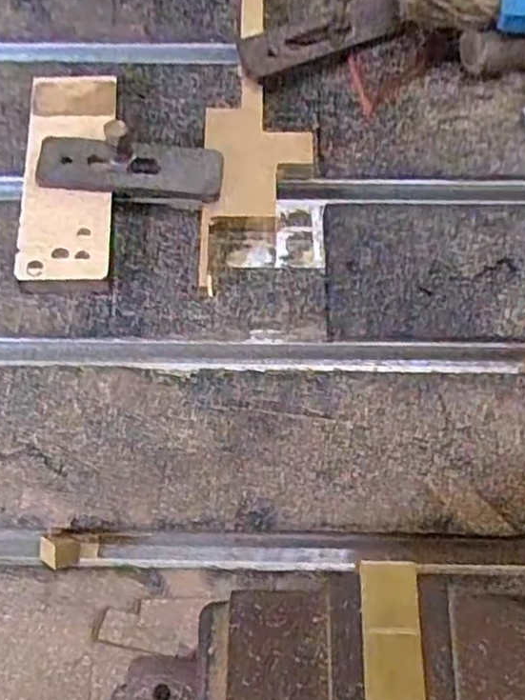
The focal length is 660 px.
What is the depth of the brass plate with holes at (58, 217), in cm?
35.6
